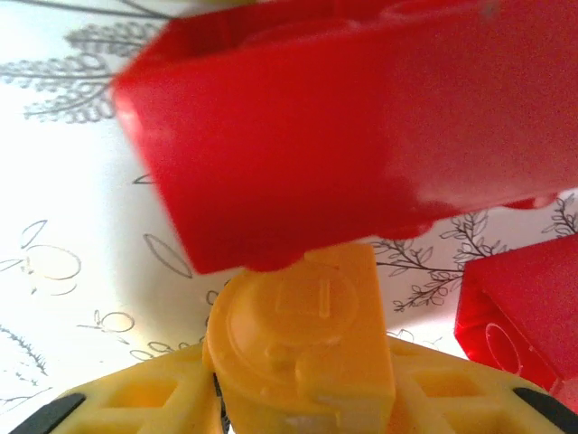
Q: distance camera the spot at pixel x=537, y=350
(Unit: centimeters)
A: 6.7 centimeters
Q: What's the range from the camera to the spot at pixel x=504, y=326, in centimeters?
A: 8.0 centimeters
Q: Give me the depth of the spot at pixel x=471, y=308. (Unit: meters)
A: 0.093 meters
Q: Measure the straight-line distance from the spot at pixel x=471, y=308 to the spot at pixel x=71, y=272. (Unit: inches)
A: 3.8 inches
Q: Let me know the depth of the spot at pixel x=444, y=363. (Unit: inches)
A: 2.8 inches
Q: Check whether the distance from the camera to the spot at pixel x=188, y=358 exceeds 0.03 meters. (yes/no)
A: yes
